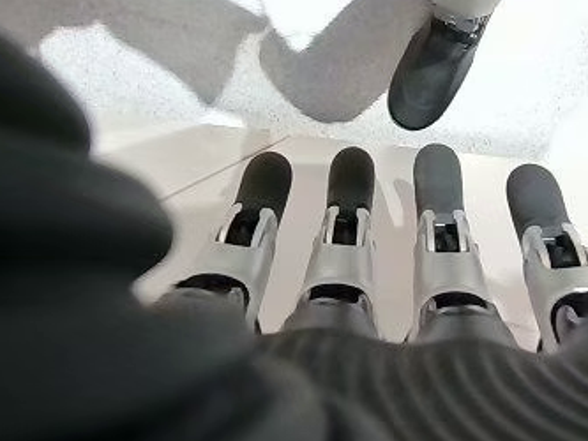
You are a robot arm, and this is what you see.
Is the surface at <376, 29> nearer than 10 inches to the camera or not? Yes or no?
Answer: No.
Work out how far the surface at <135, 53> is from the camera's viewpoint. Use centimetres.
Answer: About 51.8 centimetres.
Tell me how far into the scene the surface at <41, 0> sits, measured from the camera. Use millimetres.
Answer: Roughly 523 millimetres from the viewpoint.
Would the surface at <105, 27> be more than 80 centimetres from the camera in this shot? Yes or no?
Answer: No.
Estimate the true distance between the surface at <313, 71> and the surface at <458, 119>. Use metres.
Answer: roughly 0.146 metres
